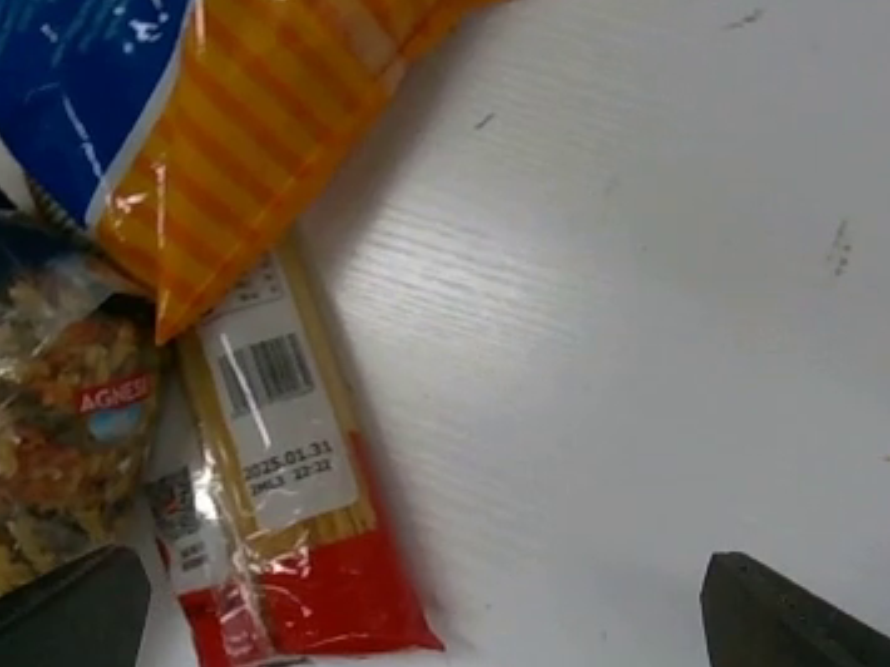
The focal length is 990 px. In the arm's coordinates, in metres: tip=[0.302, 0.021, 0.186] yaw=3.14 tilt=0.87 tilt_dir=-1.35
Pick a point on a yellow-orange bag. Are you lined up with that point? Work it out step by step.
Yellow-orange bag: at (176, 28)
Where the gripper would land, going straight down: (580, 492)
Gap right in the image ≈ -0.107 m
Gap up in the image ≈ 0.134 m
Image right, in the arm's axes = (cos(yaw), sin(yaw)) = (cos(3.14), sin(3.14)) = (-1.000, 0.002)
Image up, in the arm's axes = (-sin(yaw), cos(yaw)) = (-0.002, -1.000)
Move = gap right · image right + gap up · image up = -0.107 · (-1.000, 0.002) + 0.134 · (-0.002, -1.000) = (0.107, -0.134) m
Goal = tip + move = (0.302, 0.021) + (0.107, -0.134) = (0.409, -0.113) m
Length of the move = √(0.107² + (-0.134)²) = 0.171 m
Lined up (within 0.02 m)? 0.171 ≥ 0.02, so no
